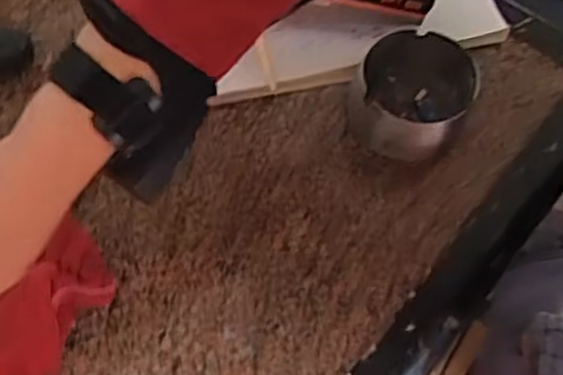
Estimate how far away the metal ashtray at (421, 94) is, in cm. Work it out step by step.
Endpoints: (444, 36), (371, 151)
True size ≈ 10.2 cm
Size in pixels = sqrt((444 - 371)^2 + (151 - 36)^2) = 136 px
Focal length ≈ 730 px
Depth = focal length * true size / size in pixels = 730 * 10.2 / 136 = 54.7 cm
